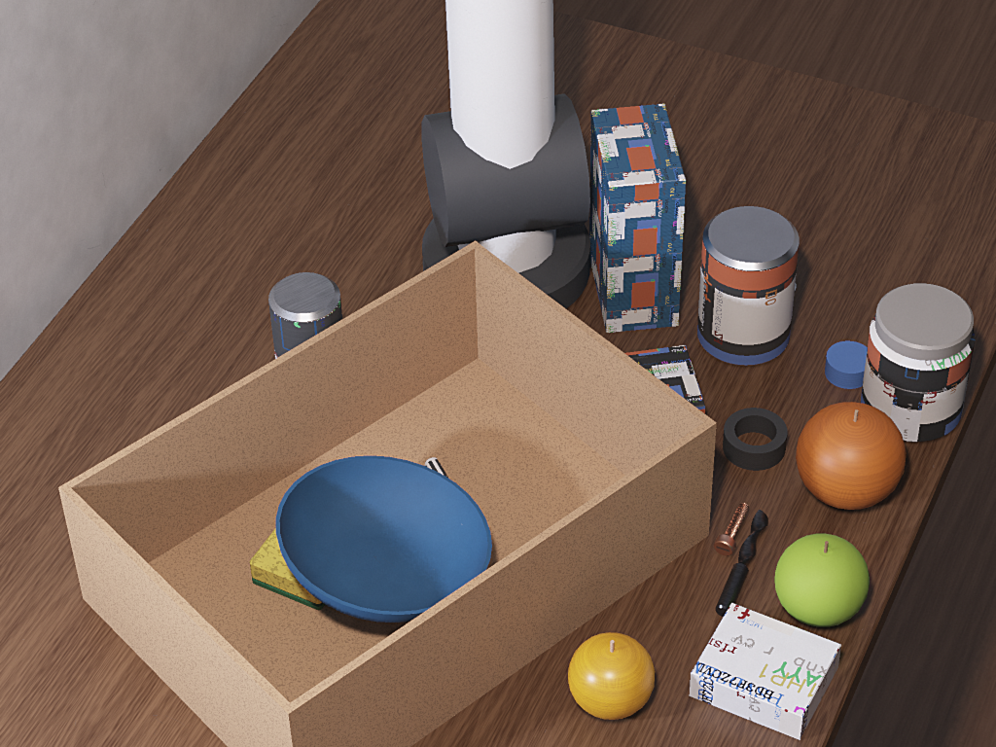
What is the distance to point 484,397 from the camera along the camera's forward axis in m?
1.848

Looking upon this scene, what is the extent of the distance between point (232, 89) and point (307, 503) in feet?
1.942

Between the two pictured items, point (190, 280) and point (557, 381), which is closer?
point (557, 381)

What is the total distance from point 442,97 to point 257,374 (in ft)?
1.643

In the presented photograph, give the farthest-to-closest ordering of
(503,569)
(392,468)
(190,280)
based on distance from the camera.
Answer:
(190,280), (392,468), (503,569)

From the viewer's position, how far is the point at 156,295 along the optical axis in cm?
194.2

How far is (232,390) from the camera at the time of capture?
66.66 inches

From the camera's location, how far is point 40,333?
1.959m

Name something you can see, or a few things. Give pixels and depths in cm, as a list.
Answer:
- can (747,285): 180.6 cm
- box (636,217): 181.7 cm

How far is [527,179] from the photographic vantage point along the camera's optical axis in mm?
1829

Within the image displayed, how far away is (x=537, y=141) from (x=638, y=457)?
0.855 ft

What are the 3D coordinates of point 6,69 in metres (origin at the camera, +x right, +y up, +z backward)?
(-0.374, 0.231, -1.794)

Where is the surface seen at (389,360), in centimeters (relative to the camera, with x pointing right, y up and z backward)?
(-8.3, 1.0, -180.0)

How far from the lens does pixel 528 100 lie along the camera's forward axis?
1.790 meters

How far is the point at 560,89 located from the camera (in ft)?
6.974

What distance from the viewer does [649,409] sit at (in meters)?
1.712

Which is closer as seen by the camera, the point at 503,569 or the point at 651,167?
the point at 503,569

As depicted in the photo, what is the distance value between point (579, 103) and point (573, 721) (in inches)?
26.84
